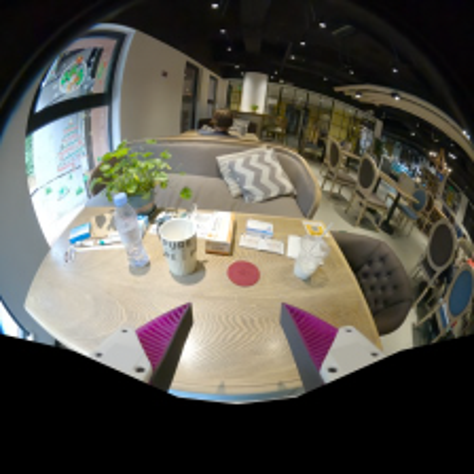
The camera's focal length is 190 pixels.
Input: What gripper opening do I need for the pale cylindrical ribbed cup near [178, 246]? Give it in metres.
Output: 0.076
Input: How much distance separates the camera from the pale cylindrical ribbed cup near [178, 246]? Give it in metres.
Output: 0.402
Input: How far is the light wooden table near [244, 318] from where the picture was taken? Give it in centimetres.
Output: 40.0
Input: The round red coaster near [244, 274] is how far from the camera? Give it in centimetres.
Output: 50.9
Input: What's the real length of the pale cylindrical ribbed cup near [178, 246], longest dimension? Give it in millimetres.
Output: 149
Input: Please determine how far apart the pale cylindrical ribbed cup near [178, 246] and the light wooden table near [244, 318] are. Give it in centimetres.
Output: 22.4
